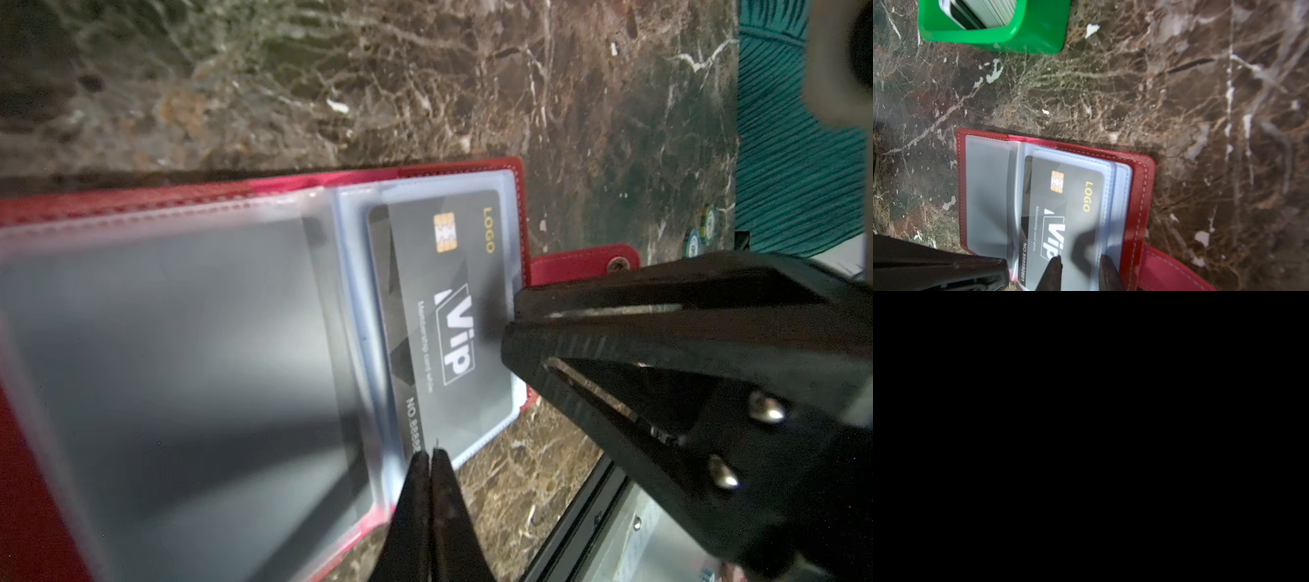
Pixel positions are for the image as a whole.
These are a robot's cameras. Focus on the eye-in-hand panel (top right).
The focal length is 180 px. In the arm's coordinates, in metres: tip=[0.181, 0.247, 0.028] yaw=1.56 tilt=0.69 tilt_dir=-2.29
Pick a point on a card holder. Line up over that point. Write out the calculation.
Card holder: pixel (1138, 195)
Going straight down, the gripper lands at: (1081, 261)
Offset right in the image: about 0.028 m
Offset up in the image: about 0.034 m
Image right, in the arm's axes = (cos(yaw), sin(yaw)) = (cos(1.56), sin(1.56)) = (0.011, 1.000)
Image up, in the arm's axes = (-sin(yaw), cos(yaw)) = (-1.000, 0.011)
Move = offset right * image right + offset up * image up = 0.028 * (0.011, 1.000) + 0.034 * (-1.000, 0.011) = (-0.034, 0.028) m
New position = tip + move = (0.181, 0.247) + (-0.034, 0.028) = (0.147, 0.275) m
Length of the move = sqrt((-0.034)^2 + 0.028^2) = 0.044 m
Already lined up (within 0.02 m)? 0.044 >= 0.02, so no
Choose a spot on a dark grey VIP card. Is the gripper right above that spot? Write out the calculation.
Dark grey VIP card: pixel (1062, 207)
Going straight down, the gripper lands at: (1081, 261)
Offset right in the image: about -0.012 m
Offset up in the image: about 0.026 m
Image right, in the arm's axes = (cos(yaw), sin(yaw)) = (cos(1.56), sin(1.56)) = (0.011, 1.000)
Image up, in the arm's axes = (-sin(yaw), cos(yaw)) = (-1.000, 0.011)
Move = offset right * image right + offset up * image up = -0.012 * (0.011, 1.000) + 0.026 * (-1.000, 0.011) = (-0.026, -0.012) m
New position = tip + move = (0.181, 0.247) + (-0.026, -0.012) = (0.155, 0.235) m
Length of the move = sqrt((-0.026)^2 + (-0.012)^2) = 0.029 m
Lined up (within 0.02 m)? 0.029 >= 0.02, so no
